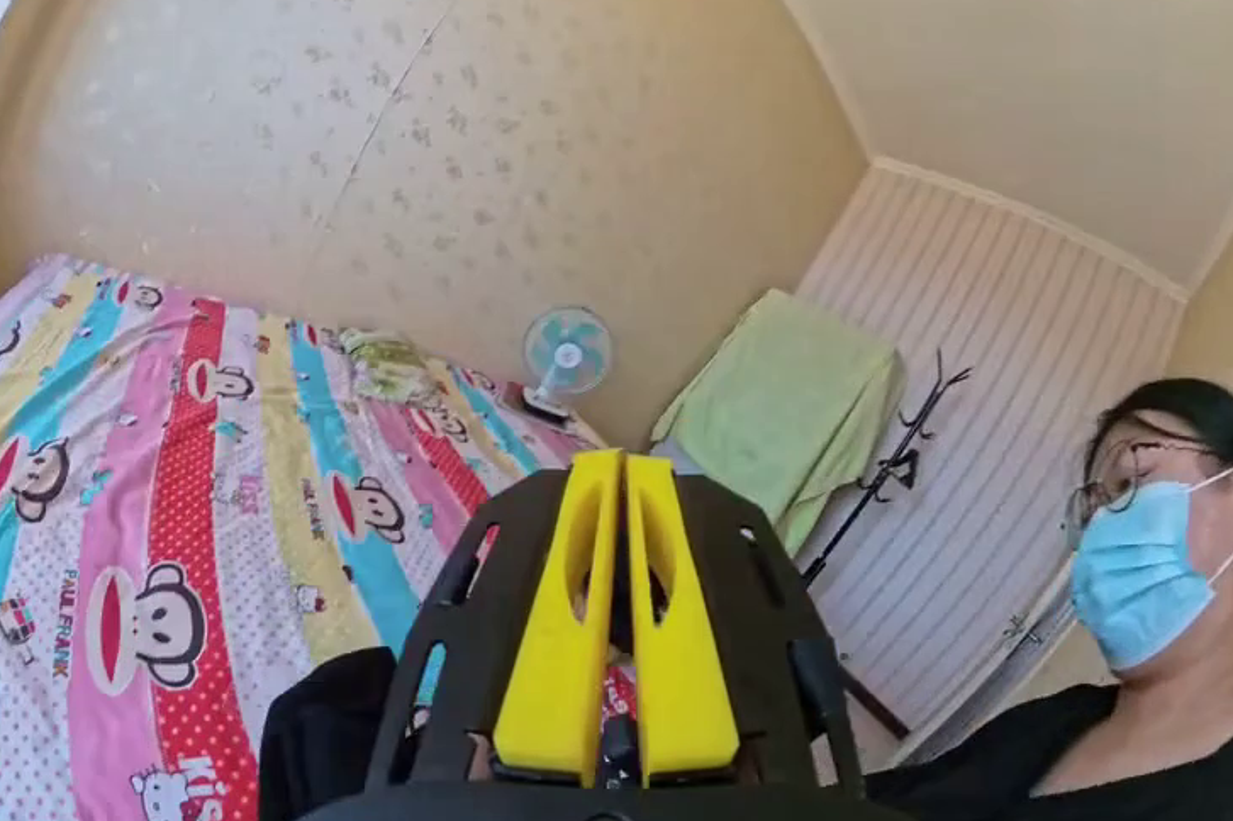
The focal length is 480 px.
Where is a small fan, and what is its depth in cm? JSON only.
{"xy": [569, 350], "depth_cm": 173.0}
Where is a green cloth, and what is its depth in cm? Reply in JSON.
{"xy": [794, 401], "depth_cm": 231.6}
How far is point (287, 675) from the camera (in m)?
0.453
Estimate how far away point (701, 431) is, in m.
2.544
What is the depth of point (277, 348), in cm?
110.7
